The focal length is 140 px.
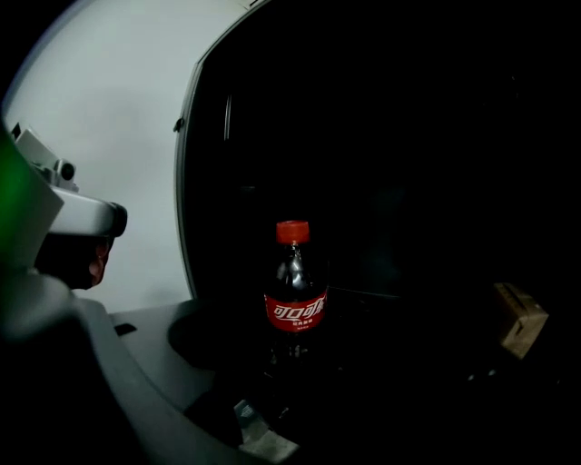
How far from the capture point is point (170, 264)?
0.34m

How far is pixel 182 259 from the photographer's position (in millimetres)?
371

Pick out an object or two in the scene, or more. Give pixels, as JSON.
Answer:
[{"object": "small brown box", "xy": [519, 320]}, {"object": "red cap", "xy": [292, 232]}, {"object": "cola bottle", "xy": [294, 299]}]

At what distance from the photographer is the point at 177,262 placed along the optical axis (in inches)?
14.15

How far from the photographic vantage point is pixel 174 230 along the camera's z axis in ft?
1.16
